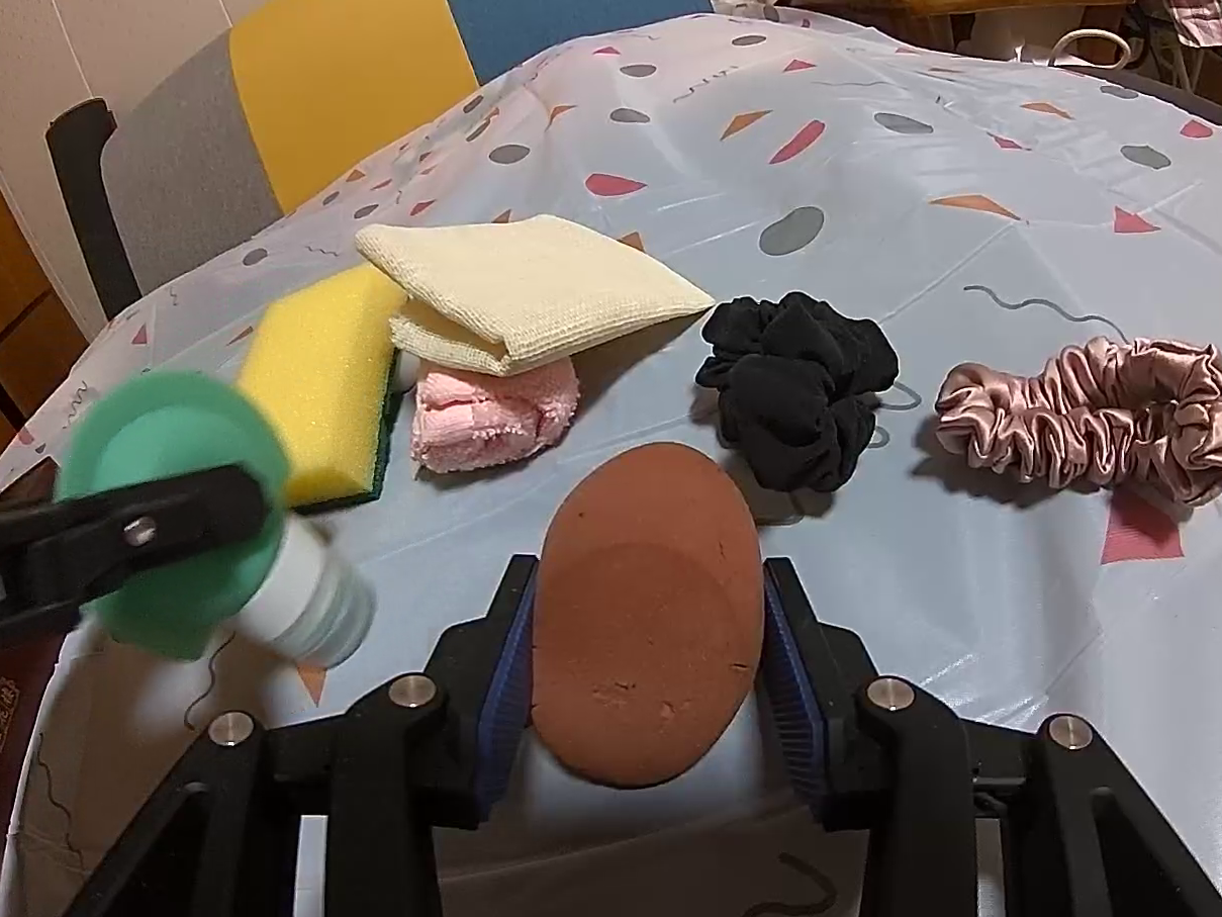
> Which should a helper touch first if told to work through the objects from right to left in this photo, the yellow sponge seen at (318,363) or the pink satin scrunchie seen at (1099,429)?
The pink satin scrunchie
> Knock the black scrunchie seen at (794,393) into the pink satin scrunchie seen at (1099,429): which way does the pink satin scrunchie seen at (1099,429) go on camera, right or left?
Right
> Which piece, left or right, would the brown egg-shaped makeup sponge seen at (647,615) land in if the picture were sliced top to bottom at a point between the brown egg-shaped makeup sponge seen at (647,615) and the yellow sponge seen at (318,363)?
Right
